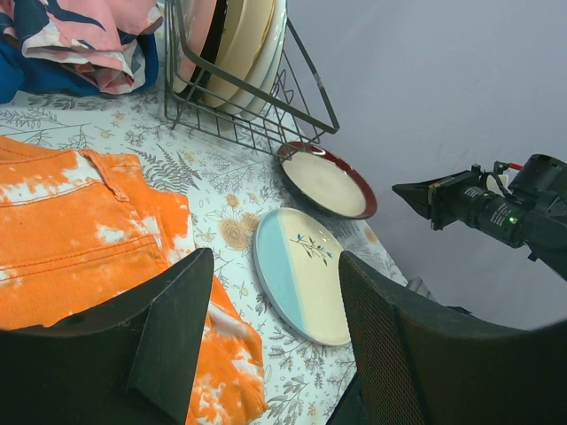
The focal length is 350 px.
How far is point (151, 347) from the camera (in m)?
0.08
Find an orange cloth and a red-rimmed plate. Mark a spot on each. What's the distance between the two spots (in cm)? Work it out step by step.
Orange cloth: at (87, 232), depth ≈ 26.9 cm
Red-rimmed plate: at (315, 173), depth ≈ 67.3 cm
Offset across the image ≈ 24.3 cm
Depth offset = 67.3 - 26.9 = 40.4 cm
Straight-line distance = sqrt(offset across the image^2 + depth offset^2) = sqrt(24.3^2 + 40.4^2) = 47.1 cm
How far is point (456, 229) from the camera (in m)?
0.68
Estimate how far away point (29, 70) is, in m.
0.32
